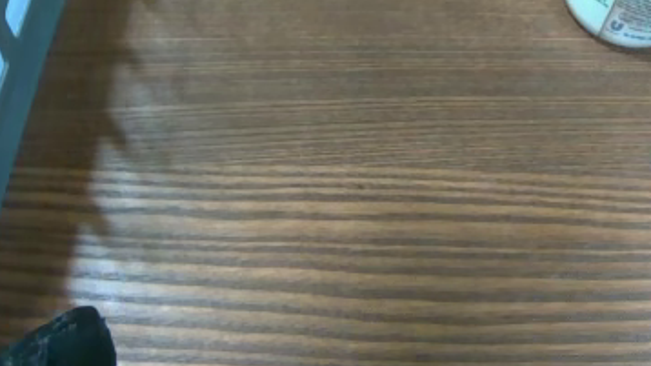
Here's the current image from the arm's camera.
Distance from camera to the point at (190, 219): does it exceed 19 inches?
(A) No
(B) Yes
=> (A)
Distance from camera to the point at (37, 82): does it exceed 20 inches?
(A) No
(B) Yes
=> (A)
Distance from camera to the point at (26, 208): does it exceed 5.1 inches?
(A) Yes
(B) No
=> (A)
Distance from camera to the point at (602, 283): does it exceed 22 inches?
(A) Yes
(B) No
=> (B)
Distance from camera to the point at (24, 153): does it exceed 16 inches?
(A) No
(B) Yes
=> (A)
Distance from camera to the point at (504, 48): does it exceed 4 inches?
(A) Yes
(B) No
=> (A)
